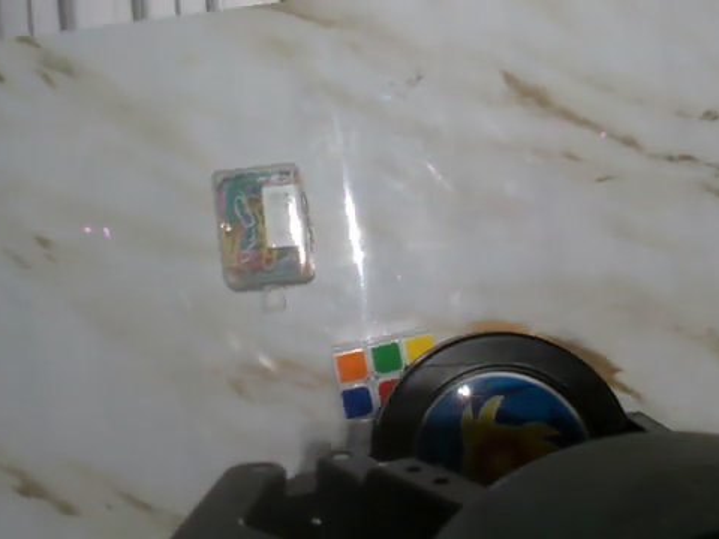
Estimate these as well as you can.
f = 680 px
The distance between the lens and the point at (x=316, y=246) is 406 mm.
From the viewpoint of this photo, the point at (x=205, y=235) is 405 mm away.
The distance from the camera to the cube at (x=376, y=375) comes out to 359 mm.
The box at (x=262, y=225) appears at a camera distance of 399 mm.
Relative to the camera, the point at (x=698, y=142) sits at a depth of 410 mm.
